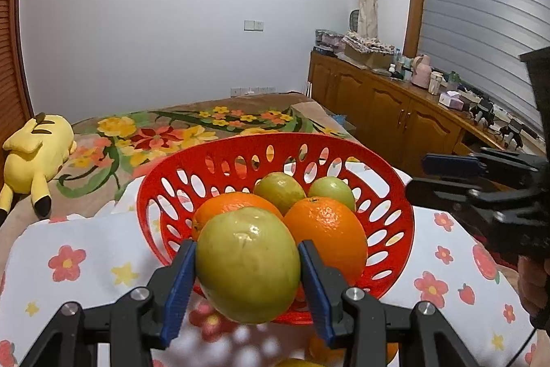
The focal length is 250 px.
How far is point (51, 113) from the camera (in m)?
1.56
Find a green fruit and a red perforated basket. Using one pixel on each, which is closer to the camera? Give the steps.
Green fruit: pixel (248, 264), depth ≈ 9.6 cm
Red perforated basket: pixel (391, 232), depth ≈ 20.7 cm
Comparison: 9.6 < 20.7
Answer: green fruit
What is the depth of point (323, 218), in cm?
17.7
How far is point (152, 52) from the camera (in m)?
1.66
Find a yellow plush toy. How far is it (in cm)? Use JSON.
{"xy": [38, 150], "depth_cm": 61.3}
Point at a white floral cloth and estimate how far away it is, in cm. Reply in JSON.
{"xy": [89, 256], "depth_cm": 23.9}
